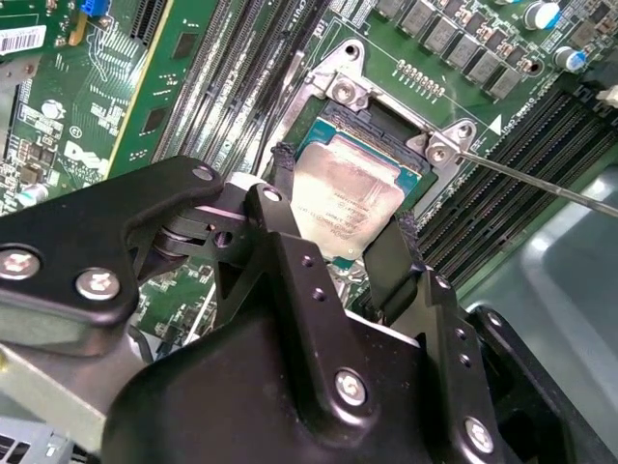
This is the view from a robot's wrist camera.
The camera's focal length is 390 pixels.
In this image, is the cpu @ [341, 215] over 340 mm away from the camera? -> Nope.
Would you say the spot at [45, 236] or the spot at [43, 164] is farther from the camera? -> spot at [43, 164]
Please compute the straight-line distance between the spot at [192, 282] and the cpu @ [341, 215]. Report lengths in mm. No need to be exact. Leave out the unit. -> 99
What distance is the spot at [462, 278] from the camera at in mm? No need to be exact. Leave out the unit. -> 194
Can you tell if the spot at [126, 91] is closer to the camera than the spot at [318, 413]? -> Nope.
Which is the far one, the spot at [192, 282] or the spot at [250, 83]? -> spot at [192, 282]
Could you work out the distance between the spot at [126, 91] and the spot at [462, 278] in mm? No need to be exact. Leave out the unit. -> 176
